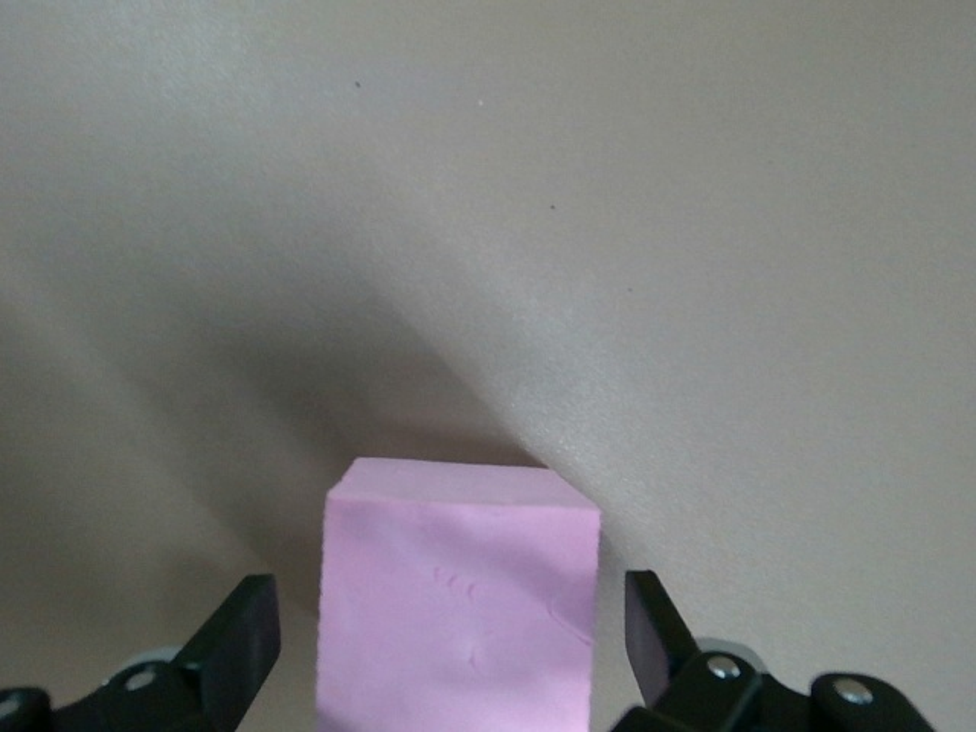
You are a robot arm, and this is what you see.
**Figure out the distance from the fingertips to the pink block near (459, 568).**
3.9 cm

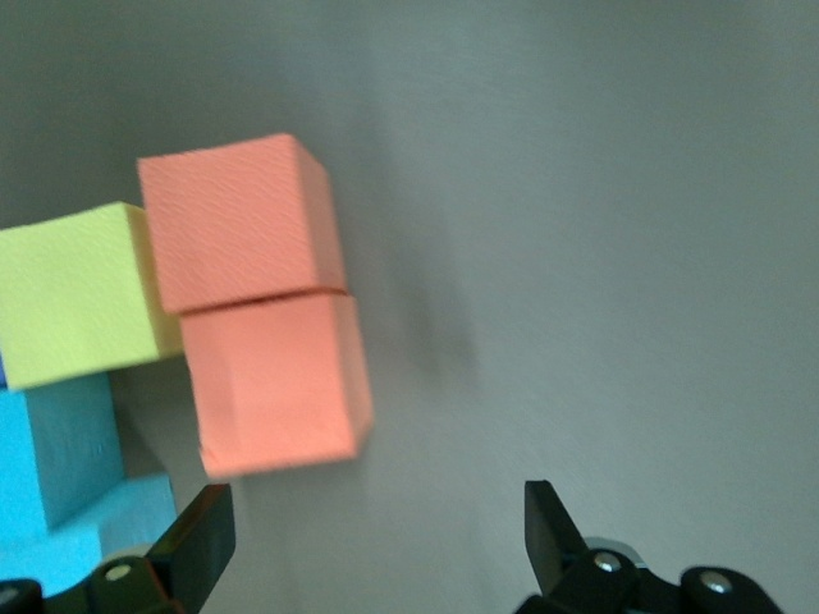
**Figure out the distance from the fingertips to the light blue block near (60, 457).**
14.2 cm

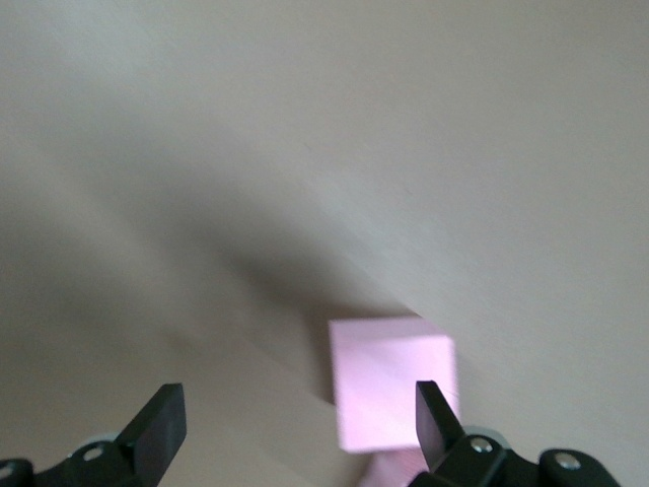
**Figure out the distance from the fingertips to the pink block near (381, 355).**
5.8 cm

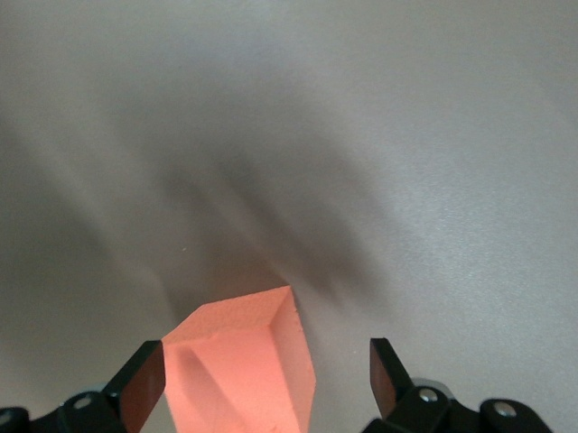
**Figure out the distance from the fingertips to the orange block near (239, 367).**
1.7 cm

